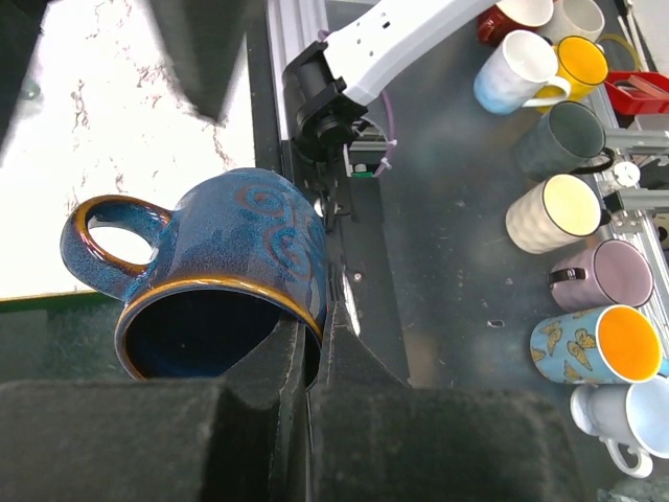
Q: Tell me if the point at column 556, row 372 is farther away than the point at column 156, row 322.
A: yes
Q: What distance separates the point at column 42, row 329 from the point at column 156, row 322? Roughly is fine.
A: 36 cm
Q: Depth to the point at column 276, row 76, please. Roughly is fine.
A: 57 cm
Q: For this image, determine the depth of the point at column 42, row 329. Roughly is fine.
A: 41 cm
